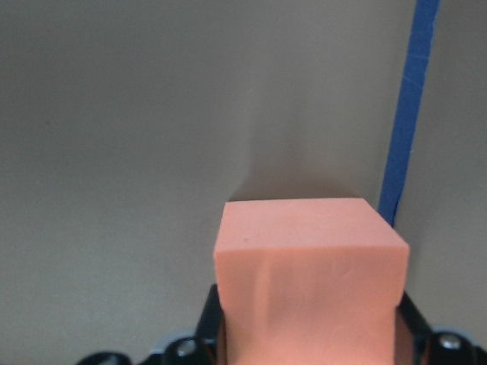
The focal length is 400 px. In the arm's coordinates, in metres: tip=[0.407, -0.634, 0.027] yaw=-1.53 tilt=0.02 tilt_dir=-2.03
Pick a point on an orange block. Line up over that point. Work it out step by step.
Orange block: pixel (310, 270)
Spot straight below the gripper: (304, 303)
Error right in the picture ≈ 0.000 m
Error up in the picture ≈ 0.026 m
Picture right, in the arm's axes = (cos(yaw), sin(yaw)) = (cos(-1.53), sin(-1.53)) = (0.041, -0.999)
Picture up, in the arm's axes = (-sin(yaw), cos(yaw)) = (0.999, 0.041)
Move = error right * picture right + error up * picture up = 0.000 * (0.041, -0.999) + 0.026 * (0.999, 0.041) = (0.026, 0.001) m
New position = tip + move = (0.407, -0.634) + (0.026, 0.001) = (0.433, -0.633) m
Distance to move = sqrt(0.026^2 + 0.001^2) = 0.026 m
Already lined up (within 0.02 m)? 0.026 >= 0.02, so no
